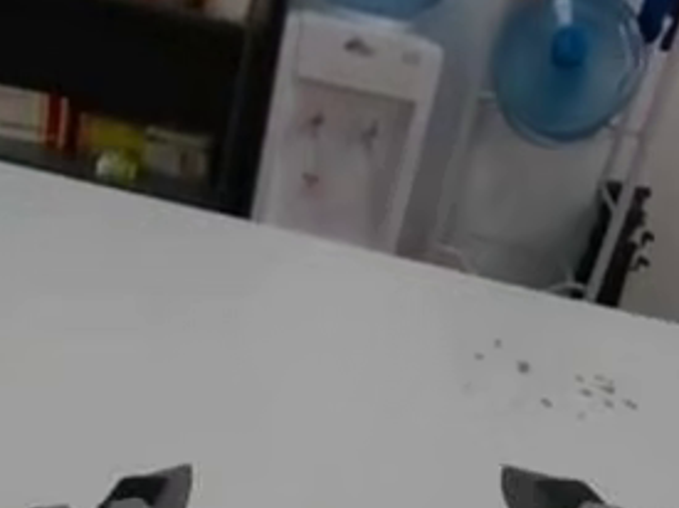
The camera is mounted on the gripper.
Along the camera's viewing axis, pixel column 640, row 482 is 0.43 m out.
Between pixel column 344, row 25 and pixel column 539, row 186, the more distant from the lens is pixel column 539, row 186.
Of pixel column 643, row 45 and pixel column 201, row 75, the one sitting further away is pixel column 201, row 75.
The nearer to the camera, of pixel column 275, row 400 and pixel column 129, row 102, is pixel column 275, row 400.
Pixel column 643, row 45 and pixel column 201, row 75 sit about 0.95 m from each other.
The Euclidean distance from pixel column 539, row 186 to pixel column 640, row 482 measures 1.53 m.
